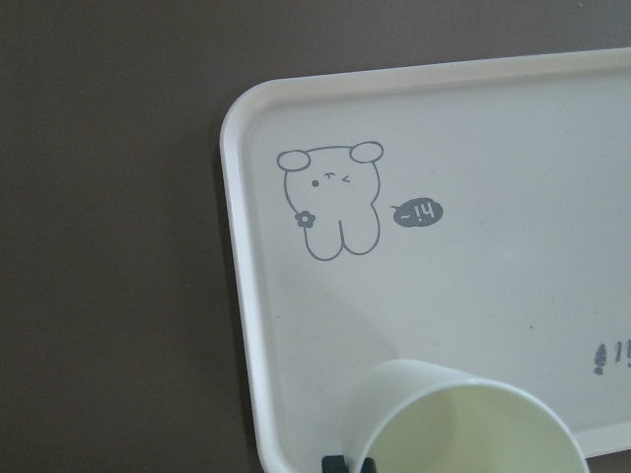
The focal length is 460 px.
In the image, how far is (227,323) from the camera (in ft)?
0.79

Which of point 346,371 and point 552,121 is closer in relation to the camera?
point 346,371

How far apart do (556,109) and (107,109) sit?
0.26 metres

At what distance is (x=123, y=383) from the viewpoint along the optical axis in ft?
0.76

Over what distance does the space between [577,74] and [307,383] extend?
0.788 feet

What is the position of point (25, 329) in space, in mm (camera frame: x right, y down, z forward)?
(-147, 46, 231)

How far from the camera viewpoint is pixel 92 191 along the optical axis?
0.24 meters

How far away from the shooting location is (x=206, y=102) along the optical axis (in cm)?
25.2

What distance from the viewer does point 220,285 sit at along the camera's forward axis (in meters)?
0.24

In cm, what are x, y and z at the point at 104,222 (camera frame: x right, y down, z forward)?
(-11.1, -0.9, 24.0)

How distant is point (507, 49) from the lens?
274 mm

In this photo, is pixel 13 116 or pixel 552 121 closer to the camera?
pixel 13 116

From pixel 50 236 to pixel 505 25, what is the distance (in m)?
0.28

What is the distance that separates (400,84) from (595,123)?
0.395 ft

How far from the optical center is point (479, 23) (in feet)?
0.90

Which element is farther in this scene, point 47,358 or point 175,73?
point 175,73

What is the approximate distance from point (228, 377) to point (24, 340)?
0.10 metres

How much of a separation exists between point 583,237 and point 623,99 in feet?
0.30

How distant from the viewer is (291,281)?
24.5cm

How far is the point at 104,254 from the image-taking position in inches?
9.38

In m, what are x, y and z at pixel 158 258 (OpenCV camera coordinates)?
(-0.083, 0.010, 0.241)
